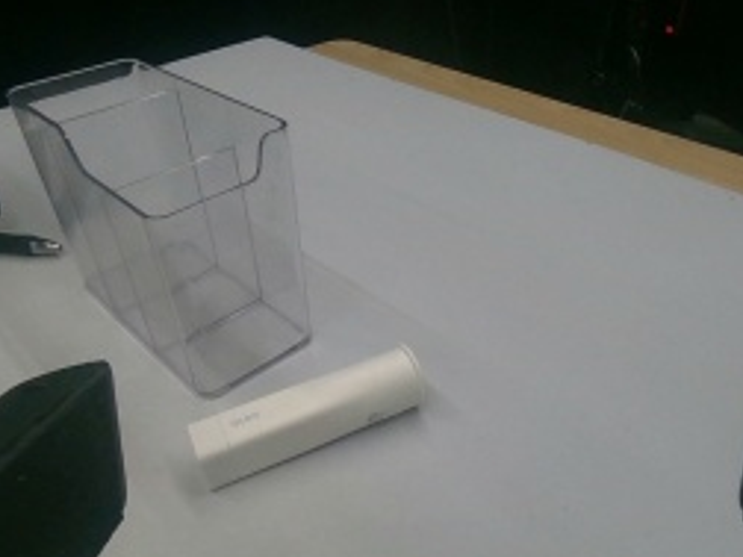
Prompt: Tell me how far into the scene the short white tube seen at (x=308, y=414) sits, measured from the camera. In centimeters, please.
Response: 23.5 cm.

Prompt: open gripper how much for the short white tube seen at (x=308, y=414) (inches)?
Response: 1.0 in.

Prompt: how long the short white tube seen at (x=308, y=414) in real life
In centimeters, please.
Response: 9.2 cm.

